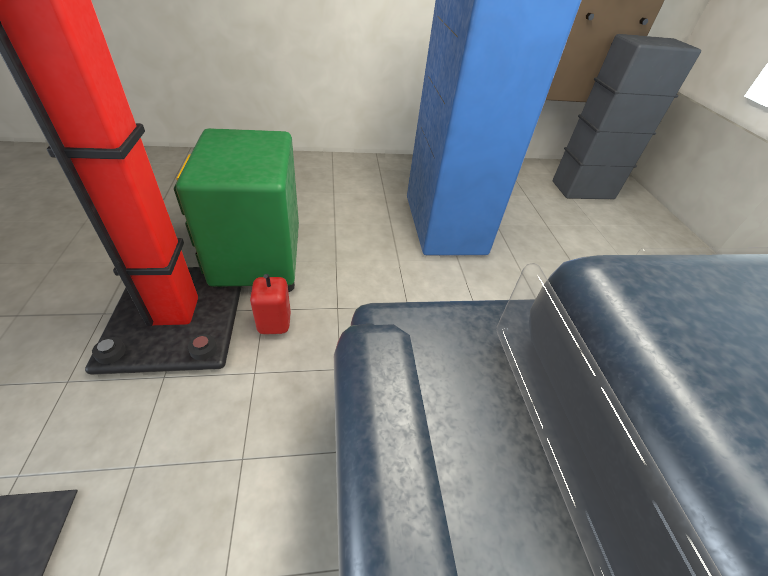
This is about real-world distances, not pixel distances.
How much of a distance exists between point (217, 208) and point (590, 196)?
440.9 centimetres

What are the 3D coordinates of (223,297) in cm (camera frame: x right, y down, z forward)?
(-129.1, 7.6, 311.3)

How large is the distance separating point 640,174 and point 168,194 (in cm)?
602.1

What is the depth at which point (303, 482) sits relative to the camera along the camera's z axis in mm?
2261

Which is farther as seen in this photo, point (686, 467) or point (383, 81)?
point (383, 81)

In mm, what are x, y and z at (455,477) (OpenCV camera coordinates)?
(285, 755, 1542)

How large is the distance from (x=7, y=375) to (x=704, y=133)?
22.515 feet

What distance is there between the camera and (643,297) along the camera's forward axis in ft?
4.924

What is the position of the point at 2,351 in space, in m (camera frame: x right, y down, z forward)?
(-2.652, 0.441, 2.690)

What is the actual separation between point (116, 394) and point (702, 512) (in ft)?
9.902

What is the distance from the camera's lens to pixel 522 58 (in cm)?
263.4

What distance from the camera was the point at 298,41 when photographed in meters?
4.295

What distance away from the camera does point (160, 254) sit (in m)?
2.425

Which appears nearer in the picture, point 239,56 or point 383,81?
point 239,56

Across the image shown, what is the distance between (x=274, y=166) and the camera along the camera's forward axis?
2.739 metres

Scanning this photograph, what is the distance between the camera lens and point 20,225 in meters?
3.632

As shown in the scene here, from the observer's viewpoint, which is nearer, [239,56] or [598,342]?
[598,342]

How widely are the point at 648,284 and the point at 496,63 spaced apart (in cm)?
188.5

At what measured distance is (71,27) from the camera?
5.233 feet

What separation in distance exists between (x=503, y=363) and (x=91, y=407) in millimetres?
2548

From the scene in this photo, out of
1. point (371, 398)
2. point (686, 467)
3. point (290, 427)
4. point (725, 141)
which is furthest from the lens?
point (725, 141)

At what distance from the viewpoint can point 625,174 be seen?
470.8 cm

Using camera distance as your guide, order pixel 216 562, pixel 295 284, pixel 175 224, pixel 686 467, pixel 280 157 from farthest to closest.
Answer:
pixel 175 224
pixel 295 284
pixel 280 157
pixel 216 562
pixel 686 467
